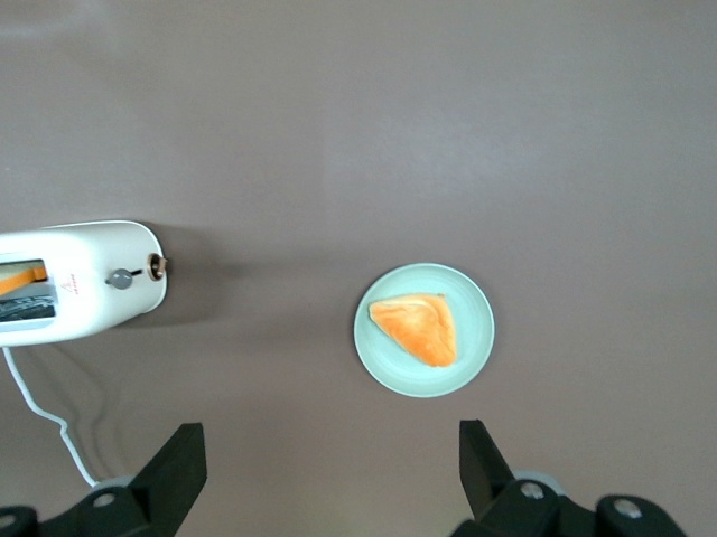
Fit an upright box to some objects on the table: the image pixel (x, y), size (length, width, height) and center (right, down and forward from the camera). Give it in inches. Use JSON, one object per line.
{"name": "light green plate", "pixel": [383, 359], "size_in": [7.8, 7.7, 0.7], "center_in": [3.8, 3.6, 24.8]}

